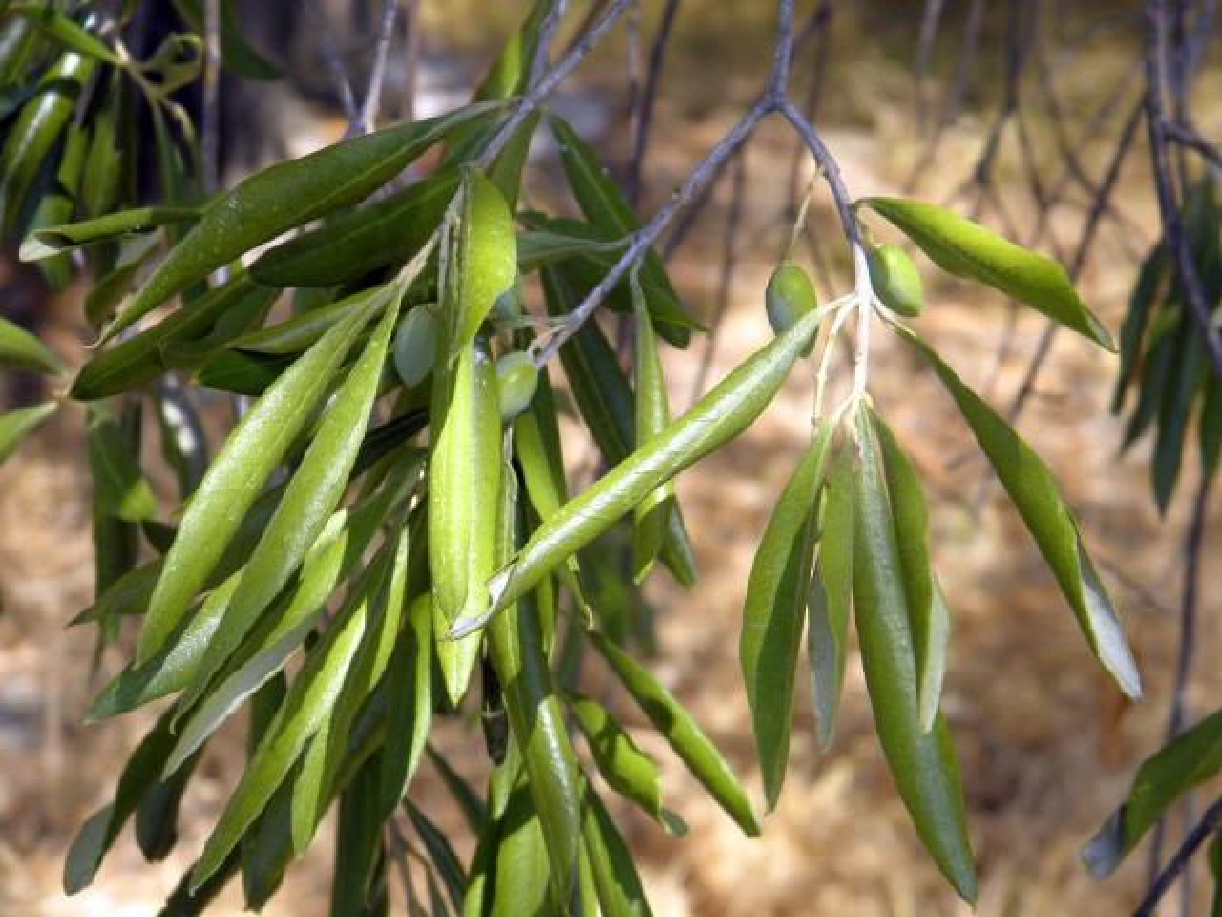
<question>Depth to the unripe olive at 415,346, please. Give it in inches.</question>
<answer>18.2 inches</answer>
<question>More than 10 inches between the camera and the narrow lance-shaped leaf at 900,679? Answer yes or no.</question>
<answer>yes</answer>
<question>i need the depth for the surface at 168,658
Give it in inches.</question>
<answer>18.3 inches</answer>
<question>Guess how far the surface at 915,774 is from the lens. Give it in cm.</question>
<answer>45.5 centimetres</answer>
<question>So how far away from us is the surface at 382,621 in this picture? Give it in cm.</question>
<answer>45.6 centimetres</answer>
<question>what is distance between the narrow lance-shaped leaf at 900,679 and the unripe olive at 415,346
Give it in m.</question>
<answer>0.104 metres</answer>
